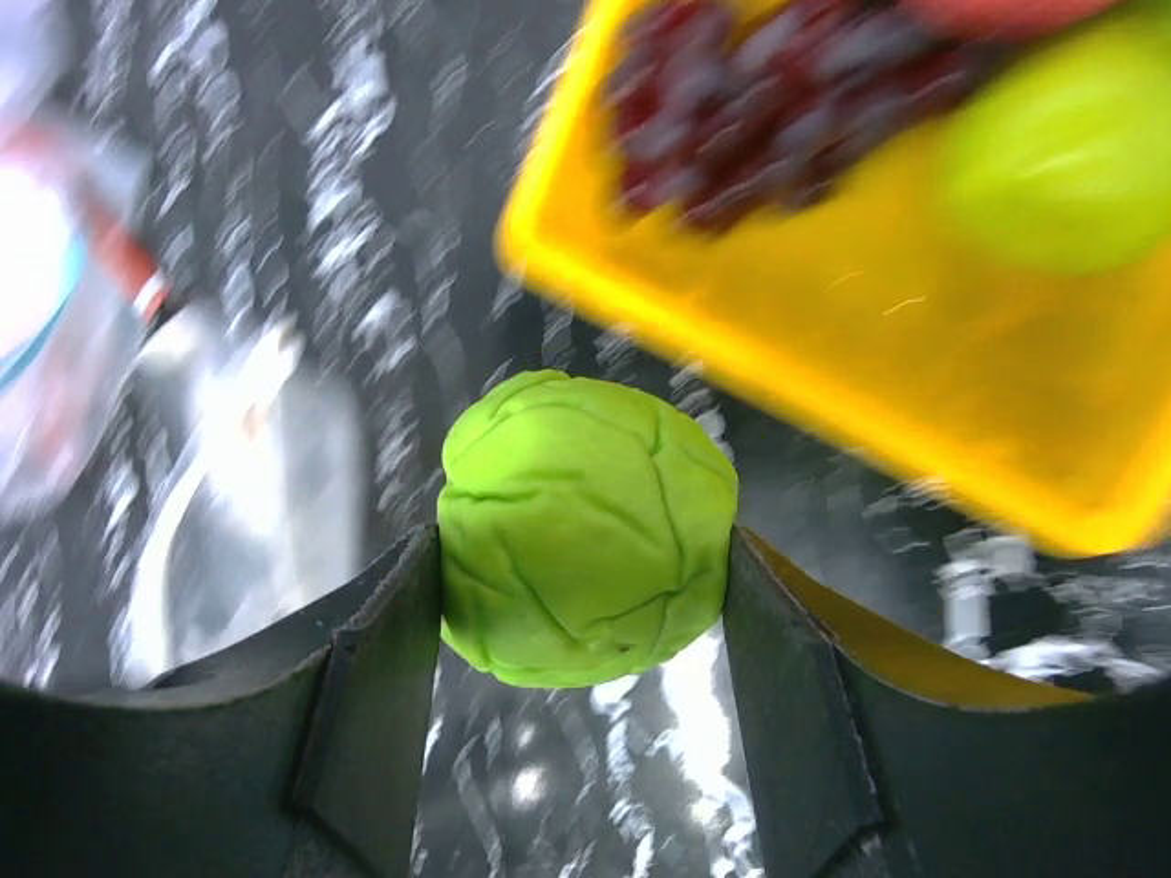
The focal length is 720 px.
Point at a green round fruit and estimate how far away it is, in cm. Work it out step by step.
Location: (588, 498)
Opposite edges: (578, 684), (593, 381)
Apparent span = √((593 - 578)² + (684 - 381)²) = 303 px
Actual span ≈ 5.9 cm
Distance from the camera = focal length × actual span / apparent span = 720 × 5.9 / 303 = 14.0 cm
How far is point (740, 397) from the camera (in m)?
0.316
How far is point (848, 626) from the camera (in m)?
0.089
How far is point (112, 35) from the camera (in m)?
0.546
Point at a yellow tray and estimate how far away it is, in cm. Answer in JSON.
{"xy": [1010, 388], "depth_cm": 26.4}
